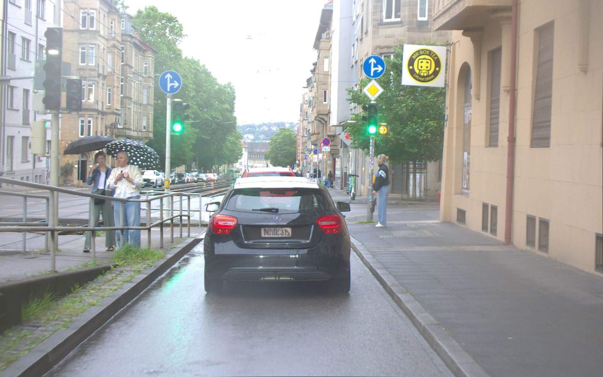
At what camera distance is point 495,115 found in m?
22.2

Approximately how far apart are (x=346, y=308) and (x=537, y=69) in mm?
8166

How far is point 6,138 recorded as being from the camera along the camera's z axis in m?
70.0

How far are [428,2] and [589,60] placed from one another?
38.5m

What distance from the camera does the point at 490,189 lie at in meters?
22.5

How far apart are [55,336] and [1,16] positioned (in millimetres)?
62506

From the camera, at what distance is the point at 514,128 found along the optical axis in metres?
20.2

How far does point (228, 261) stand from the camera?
485 inches

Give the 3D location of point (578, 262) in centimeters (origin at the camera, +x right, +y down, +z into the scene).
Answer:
(399, 110, 1536)

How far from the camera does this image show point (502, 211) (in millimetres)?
21404

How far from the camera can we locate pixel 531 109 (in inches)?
740

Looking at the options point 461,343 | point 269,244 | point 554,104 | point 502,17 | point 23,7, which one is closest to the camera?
point 461,343

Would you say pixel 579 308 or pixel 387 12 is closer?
pixel 579 308

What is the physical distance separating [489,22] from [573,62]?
553 cm

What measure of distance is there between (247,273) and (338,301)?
1150mm

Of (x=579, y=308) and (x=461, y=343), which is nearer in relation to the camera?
(x=461, y=343)

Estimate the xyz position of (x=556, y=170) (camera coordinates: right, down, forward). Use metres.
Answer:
(4.03, -0.23, 16.89)

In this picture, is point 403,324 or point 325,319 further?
point 325,319

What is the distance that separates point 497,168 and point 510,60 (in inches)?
86.9

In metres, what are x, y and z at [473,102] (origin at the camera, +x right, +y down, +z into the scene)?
(4.19, -1.96, 25.95)

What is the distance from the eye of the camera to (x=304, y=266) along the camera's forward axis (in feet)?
40.4

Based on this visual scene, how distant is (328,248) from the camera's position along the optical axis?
12342 mm

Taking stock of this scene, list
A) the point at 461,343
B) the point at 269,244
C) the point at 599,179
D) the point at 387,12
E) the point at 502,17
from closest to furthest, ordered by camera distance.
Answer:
1. the point at 461,343
2. the point at 269,244
3. the point at 599,179
4. the point at 502,17
5. the point at 387,12
